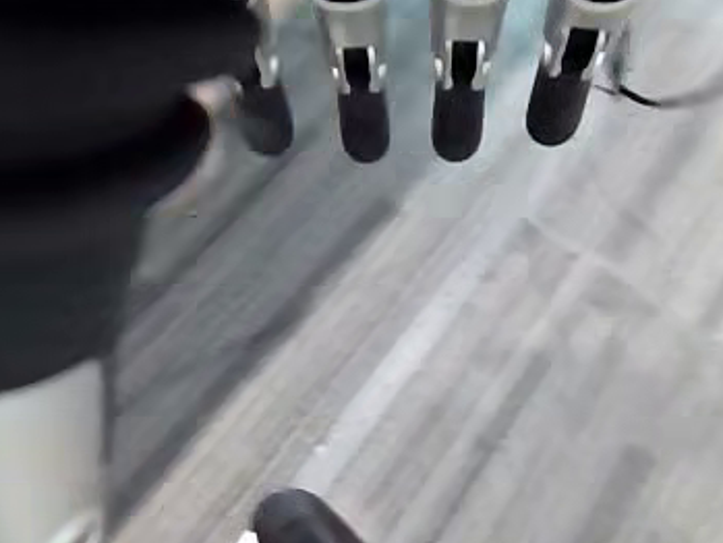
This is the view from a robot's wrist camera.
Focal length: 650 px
<question>how far is it the spot at pixel column 349, row 110 to the spot at pixel column 222, row 434
(A) 51.4 centimeters
(B) 11.3 centimeters
(C) 109.4 centimeters
(D) 24.1 centimeters</question>
<answer>(A) 51.4 centimeters</answer>
<question>At what distance from the camera does the spot at pixel column 628, row 374 appear?
(A) 299.7 centimeters
(B) 136.9 centimeters
(C) 62.5 centimeters</question>
<answer>(C) 62.5 centimeters</answer>
<question>Looking at this photo, what's the depth of the spot at pixel column 349, row 110?
(A) 19.2 centimeters
(B) 9.9 centimeters</question>
<answer>(A) 19.2 centimeters</answer>
<question>I need to know which of the spot at pixel column 222, row 434 and the spot at pixel column 367, row 69 is farther from the camera.
(A) the spot at pixel column 222, row 434
(B) the spot at pixel column 367, row 69</question>
<answer>(A) the spot at pixel column 222, row 434</answer>
<question>how far is it the spot at pixel column 628, row 374 to the spot at pixel column 367, row 69
(A) 8.4 centimeters
(B) 54.6 centimeters
(C) 15.7 centimeters
(D) 29.3 centimeters</question>
<answer>(B) 54.6 centimeters</answer>
